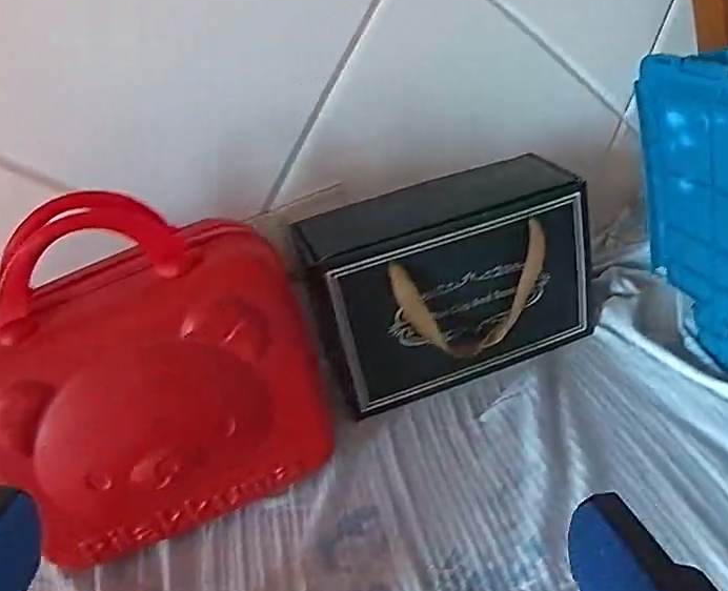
Locate the red bear-faced case and estimate the distance from the camera (cm).
Answer: (135, 382), 43.4 centimeters
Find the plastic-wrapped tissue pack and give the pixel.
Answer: I can't see the plastic-wrapped tissue pack here.
Not the pixel distance, the real one: how far is the dark gift box @ (450, 287) from the point at (56, 160)? Use a full sentence.
Answer: As the crow flies, the dark gift box @ (450, 287) to the point at (56, 160) is 40.0 centimeters.
